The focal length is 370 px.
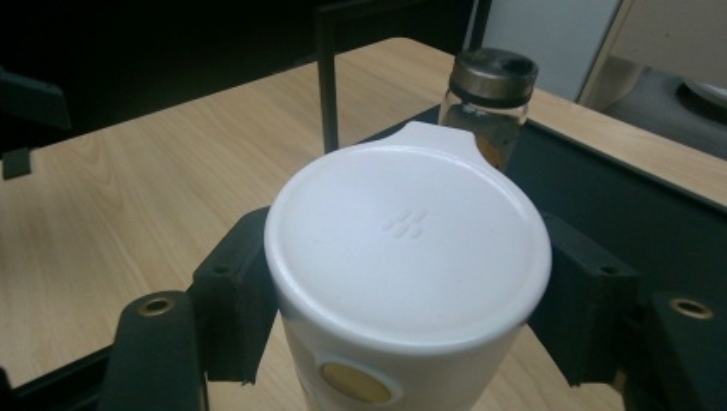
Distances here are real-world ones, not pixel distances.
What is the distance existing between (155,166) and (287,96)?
0.21 m

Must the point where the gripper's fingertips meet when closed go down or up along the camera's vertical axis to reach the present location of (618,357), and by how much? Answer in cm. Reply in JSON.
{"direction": "down", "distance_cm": 2.3}

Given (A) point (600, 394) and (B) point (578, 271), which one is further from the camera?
(A) point (600, 394)

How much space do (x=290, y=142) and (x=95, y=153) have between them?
0.721 ft

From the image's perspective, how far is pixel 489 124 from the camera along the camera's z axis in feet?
0.81

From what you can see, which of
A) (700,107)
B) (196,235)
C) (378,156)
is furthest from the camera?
(700,107)

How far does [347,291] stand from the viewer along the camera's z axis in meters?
0.07

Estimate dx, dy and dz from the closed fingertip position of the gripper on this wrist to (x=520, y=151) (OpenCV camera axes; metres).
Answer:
(0.160, -0.065, 0.287)

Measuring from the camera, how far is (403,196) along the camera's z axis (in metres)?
0.09

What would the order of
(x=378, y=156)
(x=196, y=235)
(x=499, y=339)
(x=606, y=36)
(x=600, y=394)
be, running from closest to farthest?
(x=499, y=339)
(x=378, y=156)
(x=600, y=394)
(x=196, y=235)
(x=606, y=36)

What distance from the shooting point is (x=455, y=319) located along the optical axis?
66 mm

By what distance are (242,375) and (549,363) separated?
22.0 cm

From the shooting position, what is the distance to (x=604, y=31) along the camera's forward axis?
122.7 centimetres

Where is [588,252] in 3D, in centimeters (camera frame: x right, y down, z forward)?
(4.8, 1.0, 7.8)

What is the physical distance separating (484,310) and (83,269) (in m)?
0.34

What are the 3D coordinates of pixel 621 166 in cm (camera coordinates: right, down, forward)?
(25.8, -3.9, 37.0)

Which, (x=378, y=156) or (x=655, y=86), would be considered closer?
(x=378, y=156)

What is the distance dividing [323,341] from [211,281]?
0.02 m

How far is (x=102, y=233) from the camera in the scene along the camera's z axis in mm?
328

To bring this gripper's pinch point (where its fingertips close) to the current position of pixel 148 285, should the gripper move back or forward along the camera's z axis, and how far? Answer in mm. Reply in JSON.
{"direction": "forward", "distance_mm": 173}

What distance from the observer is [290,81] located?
57.4 centimetres

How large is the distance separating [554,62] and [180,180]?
144.5 cm

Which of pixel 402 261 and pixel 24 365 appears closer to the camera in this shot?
pixel 402 261

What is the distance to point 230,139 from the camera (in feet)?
1.46

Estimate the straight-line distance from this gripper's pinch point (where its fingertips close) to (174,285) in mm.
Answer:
237

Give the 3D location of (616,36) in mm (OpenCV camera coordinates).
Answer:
(855, -571, 1249)

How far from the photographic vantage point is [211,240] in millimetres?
321
